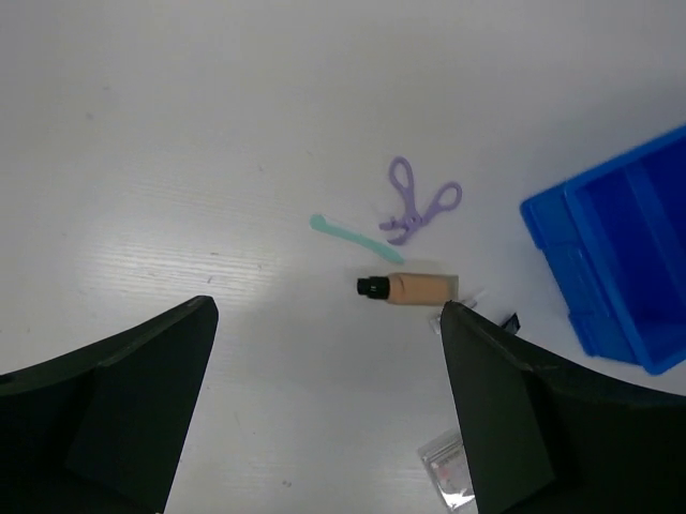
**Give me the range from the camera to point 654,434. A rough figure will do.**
About 0.05m

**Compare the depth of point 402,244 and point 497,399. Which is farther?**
Point 402,244

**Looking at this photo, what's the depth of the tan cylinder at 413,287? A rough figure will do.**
About 0.41m

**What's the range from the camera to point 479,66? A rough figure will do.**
About 0.47m

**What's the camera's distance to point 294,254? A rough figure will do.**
About 0.42m

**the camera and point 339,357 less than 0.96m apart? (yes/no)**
Yes

